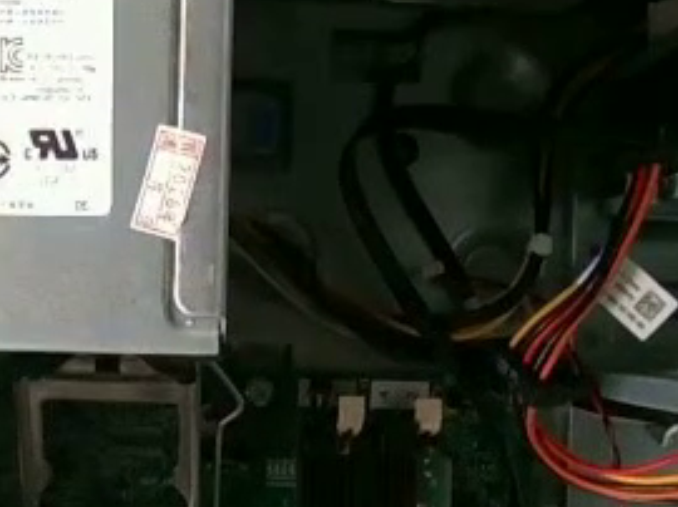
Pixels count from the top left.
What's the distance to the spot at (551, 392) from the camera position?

approximately 9.6 in

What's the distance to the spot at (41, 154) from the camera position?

approximately 5.3 in

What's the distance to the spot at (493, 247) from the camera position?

approximately 11.9 in

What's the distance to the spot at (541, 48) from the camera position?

approximately 12.0 in

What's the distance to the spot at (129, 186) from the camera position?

approximately 5.4 in

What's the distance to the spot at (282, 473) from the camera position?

approximately 10.9 in

